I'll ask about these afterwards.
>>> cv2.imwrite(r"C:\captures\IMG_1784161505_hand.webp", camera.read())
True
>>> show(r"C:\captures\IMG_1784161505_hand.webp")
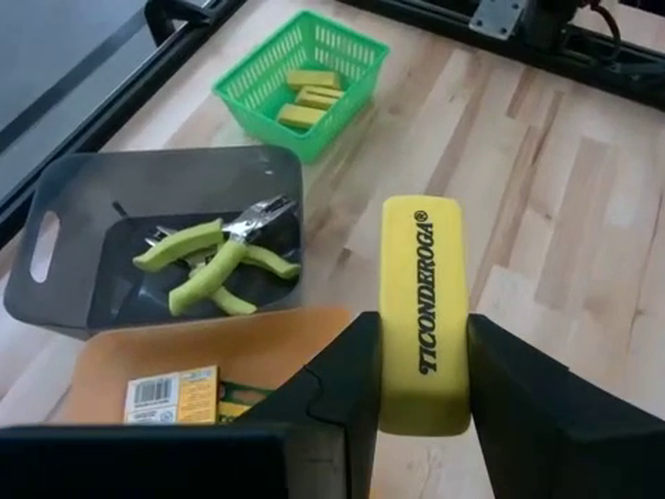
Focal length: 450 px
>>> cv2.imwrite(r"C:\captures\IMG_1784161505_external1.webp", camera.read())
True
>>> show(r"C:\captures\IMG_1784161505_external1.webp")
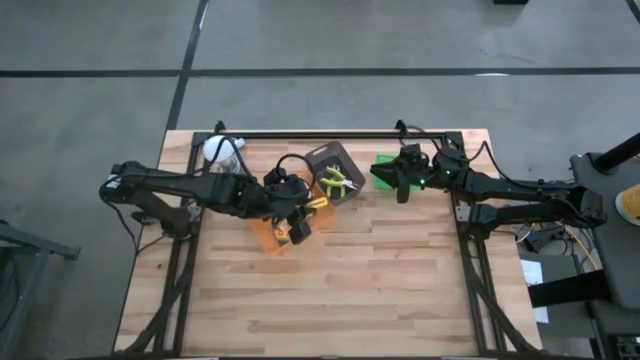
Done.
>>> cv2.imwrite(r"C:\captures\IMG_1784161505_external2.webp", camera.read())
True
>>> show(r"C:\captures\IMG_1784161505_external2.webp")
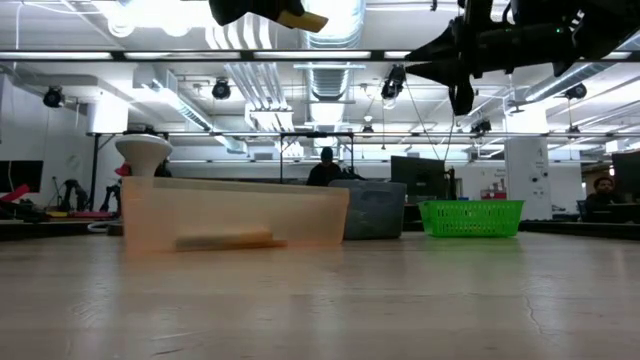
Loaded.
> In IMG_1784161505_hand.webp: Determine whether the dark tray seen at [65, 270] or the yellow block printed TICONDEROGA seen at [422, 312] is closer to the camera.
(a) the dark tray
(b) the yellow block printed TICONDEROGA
(b)
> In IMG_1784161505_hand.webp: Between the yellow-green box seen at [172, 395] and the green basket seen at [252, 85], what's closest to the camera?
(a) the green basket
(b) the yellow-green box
(b)
